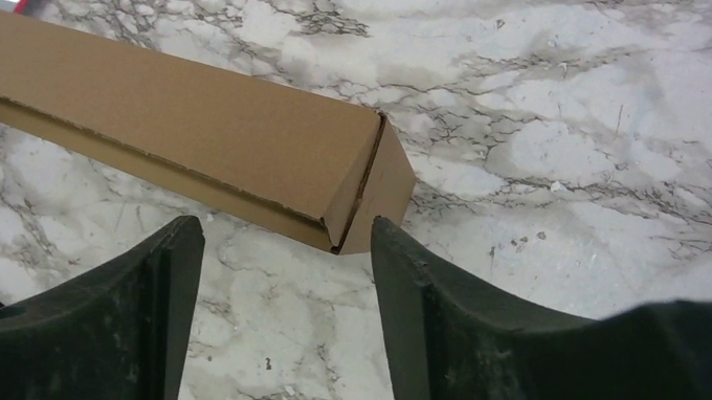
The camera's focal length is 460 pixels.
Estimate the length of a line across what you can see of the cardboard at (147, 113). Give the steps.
Physical size ≈ 5.9 cm
Edge pixels: (128, 172), (167, 56)
Apparent size = √((167 - 128)² + (172 - 56)²) = 122 px
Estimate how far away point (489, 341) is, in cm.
5.3
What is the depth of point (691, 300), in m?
0.29
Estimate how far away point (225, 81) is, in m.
0.21
